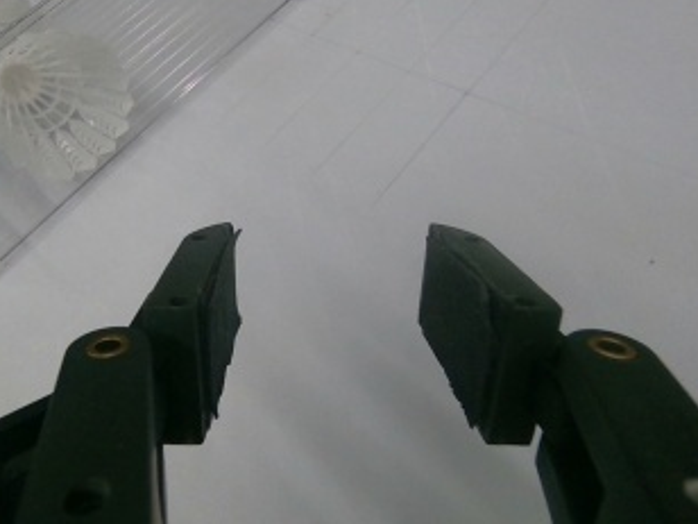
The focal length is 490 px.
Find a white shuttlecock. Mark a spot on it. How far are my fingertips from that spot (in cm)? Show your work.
Where the fingertips would meet: at (330, 280), depth ~ 11.2 cm
White shuttlecock: at (53, 60), depth ~ 22.8 cm
Forward = object depth - fingertip depth = 22.8 - 11.2 = 11.6 cm
Right of the fingertips ~ -12.0 cm
Down from the fingertips ~ -9.6 cm
Straight-line distance = sqrt(forward**2 + right**2 + down**2) = sqrt(11.6**2 + (-12.0)**2 + (-9.6)**2) = 19.3 cm
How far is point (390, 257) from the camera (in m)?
0.185
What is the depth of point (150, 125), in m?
0.248
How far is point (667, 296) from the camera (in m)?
0.158
